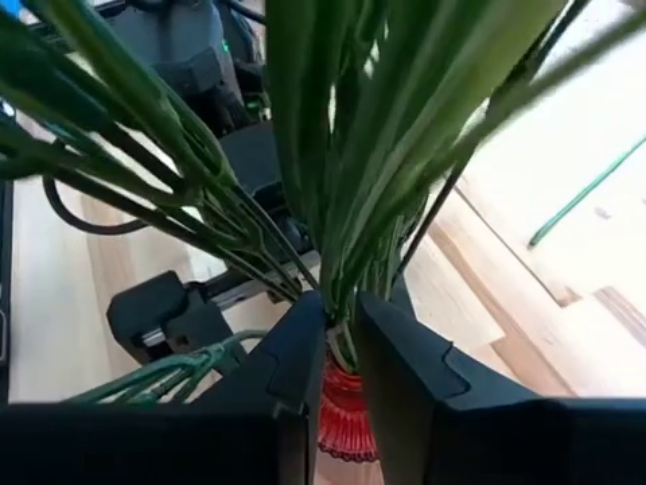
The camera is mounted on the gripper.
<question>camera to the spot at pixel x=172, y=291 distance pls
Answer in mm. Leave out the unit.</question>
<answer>214</answer>
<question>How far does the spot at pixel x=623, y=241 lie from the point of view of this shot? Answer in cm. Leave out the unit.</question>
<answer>33</answer>
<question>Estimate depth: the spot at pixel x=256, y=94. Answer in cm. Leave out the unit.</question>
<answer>29</answer>
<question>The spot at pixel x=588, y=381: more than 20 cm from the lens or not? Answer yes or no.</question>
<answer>yes</answer>
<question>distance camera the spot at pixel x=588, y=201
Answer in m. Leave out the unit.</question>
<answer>0.35</answer>
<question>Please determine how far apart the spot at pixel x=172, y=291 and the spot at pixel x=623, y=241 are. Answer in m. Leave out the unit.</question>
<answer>0.31</answer>
